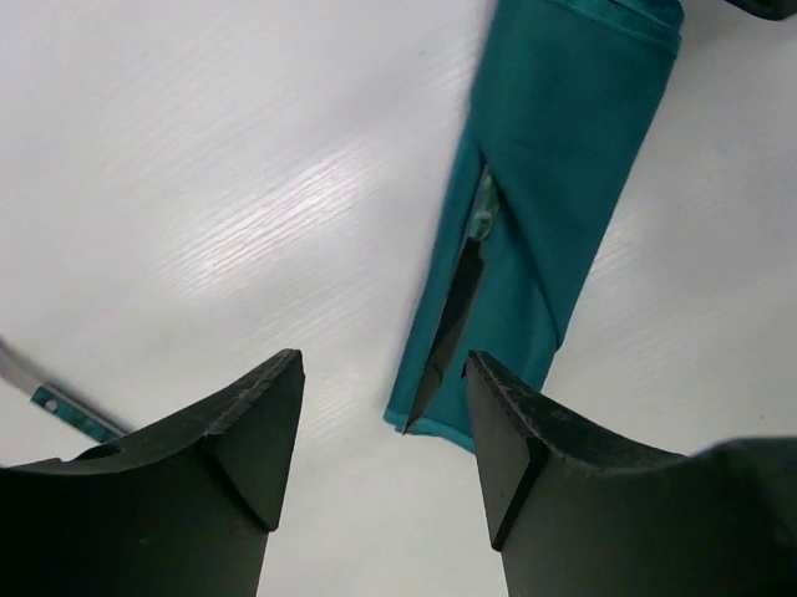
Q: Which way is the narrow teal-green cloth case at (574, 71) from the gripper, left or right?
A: right
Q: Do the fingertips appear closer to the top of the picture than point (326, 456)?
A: yes
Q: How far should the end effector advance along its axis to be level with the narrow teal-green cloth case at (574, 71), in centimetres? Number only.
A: 13.6
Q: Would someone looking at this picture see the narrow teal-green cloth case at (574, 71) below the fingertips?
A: no
